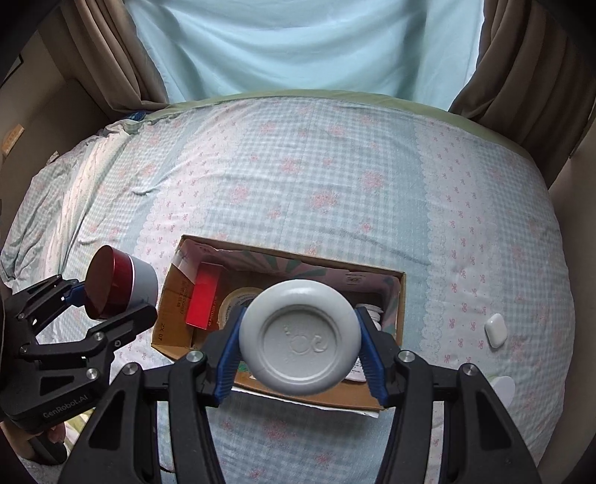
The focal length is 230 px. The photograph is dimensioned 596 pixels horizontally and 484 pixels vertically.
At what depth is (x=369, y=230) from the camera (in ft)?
1.234

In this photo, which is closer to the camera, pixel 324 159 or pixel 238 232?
pixel 238 232

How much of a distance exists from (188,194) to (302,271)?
0.336 metres

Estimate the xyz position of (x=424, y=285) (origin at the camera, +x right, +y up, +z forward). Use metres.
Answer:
(0.208, -0.050, 0.334)

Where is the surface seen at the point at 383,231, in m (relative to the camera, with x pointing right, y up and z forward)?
(0.146, 0.040, 0.373)

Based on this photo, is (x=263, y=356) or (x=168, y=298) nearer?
(x=263, y=356)

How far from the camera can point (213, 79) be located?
2.428ft

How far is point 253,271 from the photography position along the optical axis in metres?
0.372

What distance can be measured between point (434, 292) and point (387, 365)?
321 millimetres

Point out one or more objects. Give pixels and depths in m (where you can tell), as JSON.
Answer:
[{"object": "light blue curtain", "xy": [298, 37]}, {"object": "tape roll", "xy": [235, 301]}, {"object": "blue checked quilt", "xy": [298, 178], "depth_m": 0.433}, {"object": "white bottle", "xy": [300, 342], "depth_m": 0.090}, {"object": "open cardboard box", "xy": [348, 394], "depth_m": 0.233}, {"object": "white earbud case", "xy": [495, 330]}]

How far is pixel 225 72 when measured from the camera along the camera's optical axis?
704mm

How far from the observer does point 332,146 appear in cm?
45.7

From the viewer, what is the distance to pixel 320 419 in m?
0.279

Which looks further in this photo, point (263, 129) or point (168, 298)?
point (263, 129)

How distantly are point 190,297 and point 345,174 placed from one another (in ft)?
1.185

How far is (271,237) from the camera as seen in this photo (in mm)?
395

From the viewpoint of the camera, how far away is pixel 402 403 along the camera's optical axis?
5.5 centimetres

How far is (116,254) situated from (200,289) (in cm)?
22.8
